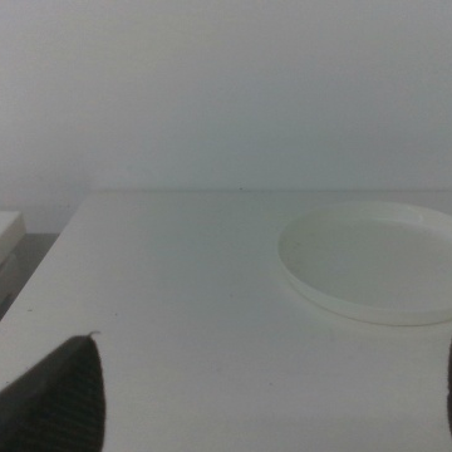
Q1. side-to-side offset of the white bowl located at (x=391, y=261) from fingertips
A1. 4.4 inches to the right

Q2. How far in front of the tool tip does the white bowl sit along the approach axis, ignoring sideways offset?
A2. 13.4 inches

